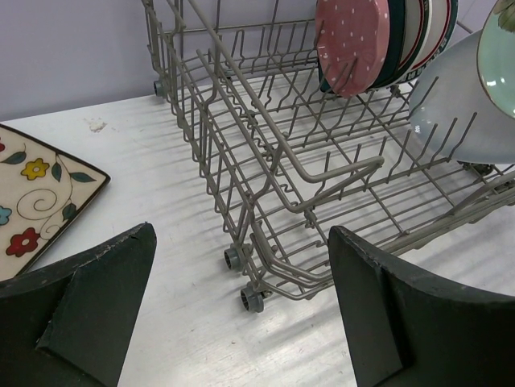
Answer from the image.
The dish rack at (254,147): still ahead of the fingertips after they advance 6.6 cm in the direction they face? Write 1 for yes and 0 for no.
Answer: 1
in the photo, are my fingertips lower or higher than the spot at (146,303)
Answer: Higher
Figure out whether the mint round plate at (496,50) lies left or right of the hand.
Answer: Right
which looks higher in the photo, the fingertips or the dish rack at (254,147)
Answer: The dish rack at (254,147)
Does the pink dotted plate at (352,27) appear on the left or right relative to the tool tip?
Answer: Right
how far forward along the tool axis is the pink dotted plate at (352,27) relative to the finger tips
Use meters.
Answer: 0.41 m
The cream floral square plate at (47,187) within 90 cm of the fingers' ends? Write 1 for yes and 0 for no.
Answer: 1
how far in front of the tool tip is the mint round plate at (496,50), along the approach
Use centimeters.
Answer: 30 cm
